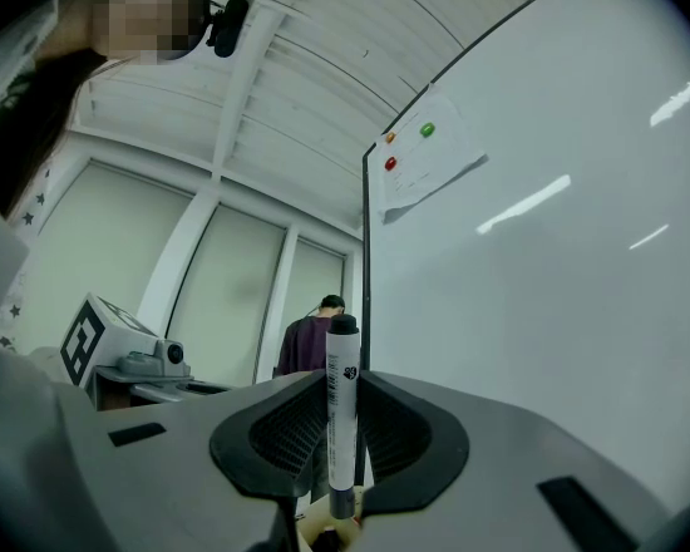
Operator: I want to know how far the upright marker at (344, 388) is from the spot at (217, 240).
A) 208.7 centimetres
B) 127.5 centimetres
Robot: A) 208.7 centimetres
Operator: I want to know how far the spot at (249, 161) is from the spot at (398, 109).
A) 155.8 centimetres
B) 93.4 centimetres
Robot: A) 155.8 centimetres
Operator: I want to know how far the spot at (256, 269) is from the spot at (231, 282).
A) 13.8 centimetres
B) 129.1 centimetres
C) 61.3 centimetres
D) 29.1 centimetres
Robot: D) 29.1 centimetres
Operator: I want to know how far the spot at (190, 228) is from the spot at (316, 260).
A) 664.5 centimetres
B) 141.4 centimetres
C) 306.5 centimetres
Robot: B) 141.4 centimetres
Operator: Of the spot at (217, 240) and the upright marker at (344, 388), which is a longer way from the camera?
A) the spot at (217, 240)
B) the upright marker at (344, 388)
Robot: A) the spot at (217, 240)
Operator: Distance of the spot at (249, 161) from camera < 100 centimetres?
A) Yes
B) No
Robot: B) No
